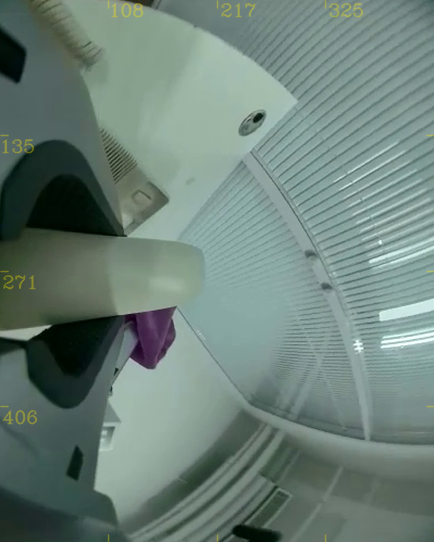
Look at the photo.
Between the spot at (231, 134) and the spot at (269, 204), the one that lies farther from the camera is the spot at (269, 204).
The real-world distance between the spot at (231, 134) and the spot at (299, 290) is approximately 486 millimeters.
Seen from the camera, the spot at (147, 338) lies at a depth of 164 millimeters.
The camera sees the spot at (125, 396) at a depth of 974 millimeters.
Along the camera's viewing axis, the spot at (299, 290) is 527 millimeters out.
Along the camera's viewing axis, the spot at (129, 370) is 1036 millimeters out.
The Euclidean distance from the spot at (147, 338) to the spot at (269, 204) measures 457 millimeters.
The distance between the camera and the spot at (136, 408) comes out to 989 millimeters.
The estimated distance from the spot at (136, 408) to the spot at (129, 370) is 357 millimeters.
